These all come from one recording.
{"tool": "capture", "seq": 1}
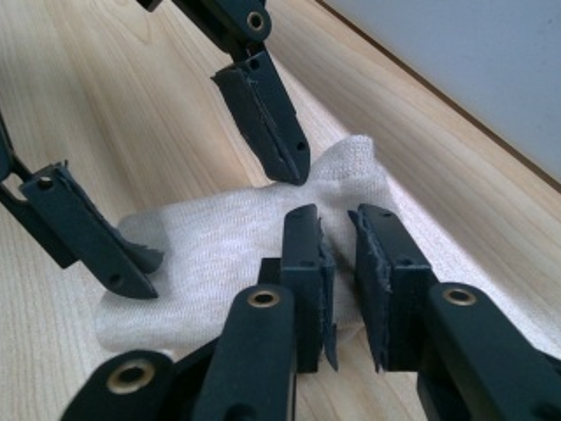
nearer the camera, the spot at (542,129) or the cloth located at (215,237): cloth located at (215,237)
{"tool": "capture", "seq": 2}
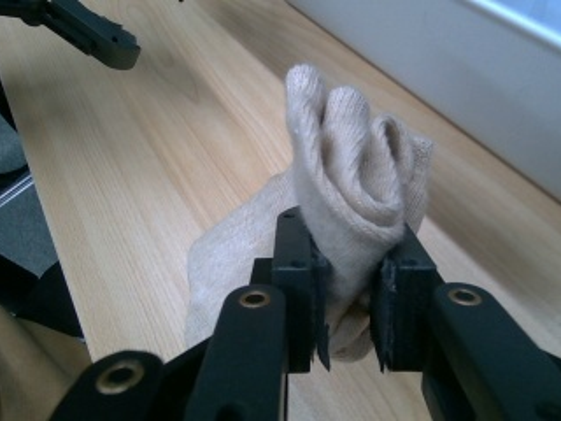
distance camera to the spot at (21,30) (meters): 0.38
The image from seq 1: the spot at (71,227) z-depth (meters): 0.09
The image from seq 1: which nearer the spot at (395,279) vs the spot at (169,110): spot at (395,279)
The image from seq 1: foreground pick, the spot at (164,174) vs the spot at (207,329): spot at (207,329)
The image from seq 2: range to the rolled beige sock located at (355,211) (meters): 0.07
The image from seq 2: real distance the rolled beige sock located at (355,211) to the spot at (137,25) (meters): 0.32
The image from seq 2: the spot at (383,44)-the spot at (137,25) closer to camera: spot at (383,44)
